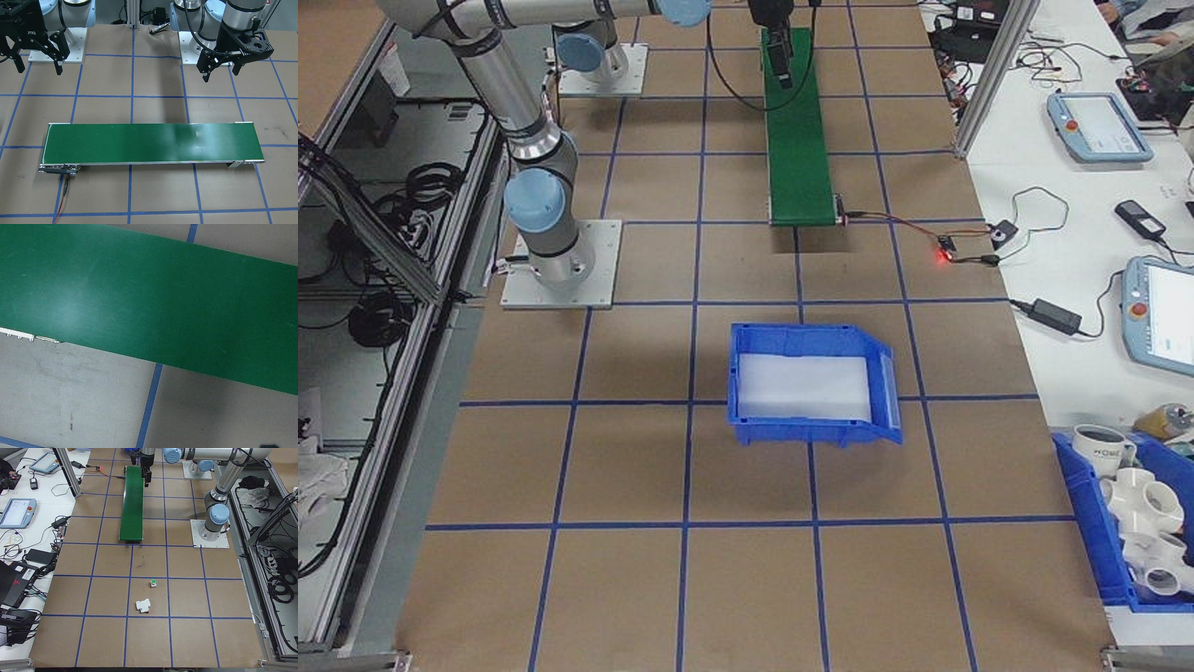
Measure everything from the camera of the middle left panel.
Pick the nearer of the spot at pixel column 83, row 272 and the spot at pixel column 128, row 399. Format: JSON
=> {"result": "spot at pixel column 83, row 272"}
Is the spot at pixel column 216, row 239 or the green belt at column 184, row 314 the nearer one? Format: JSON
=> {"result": "green belt at column 184, row 314"}
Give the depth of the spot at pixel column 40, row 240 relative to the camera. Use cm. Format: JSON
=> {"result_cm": 39.7}
